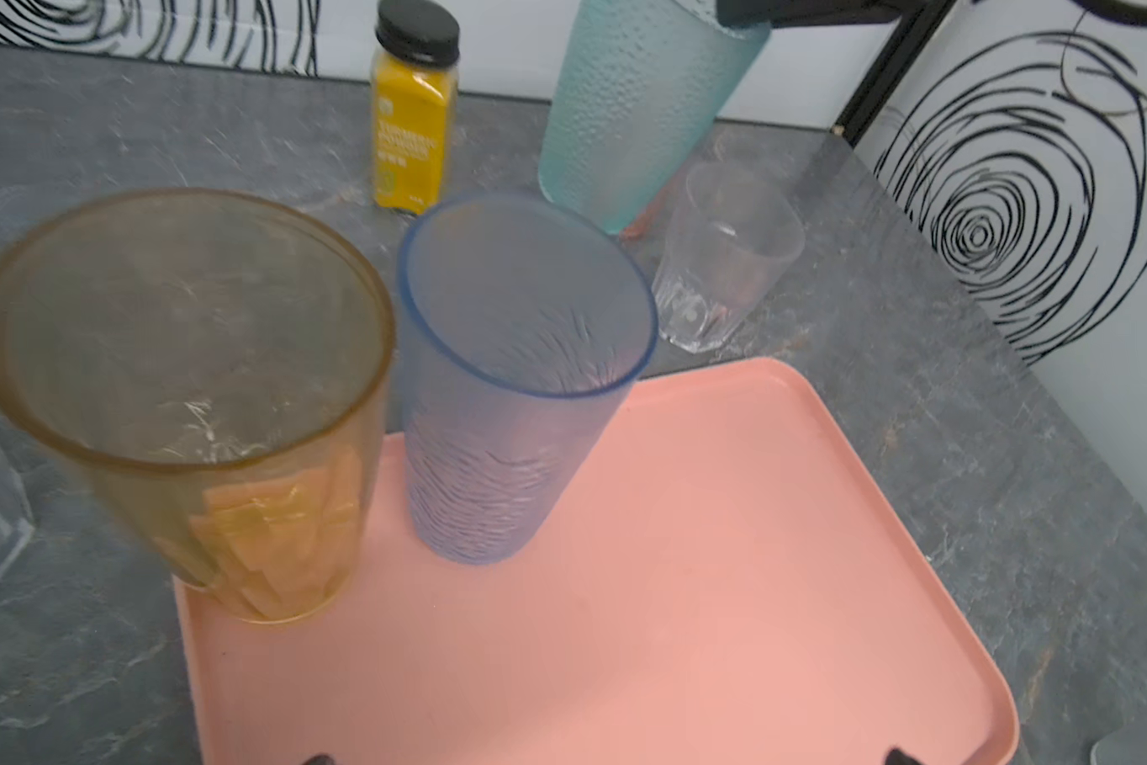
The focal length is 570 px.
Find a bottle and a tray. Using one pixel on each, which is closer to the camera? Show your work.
Bottle: at (414, 61), depth ~ 29.9 cm
Tray: at (610, 720), depth ~ 25.9 cm
Compare the depths: 25.9 < 29.9
Closer: tray
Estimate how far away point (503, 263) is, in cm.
20.8
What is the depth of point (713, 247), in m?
0.332
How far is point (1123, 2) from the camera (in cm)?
51.1
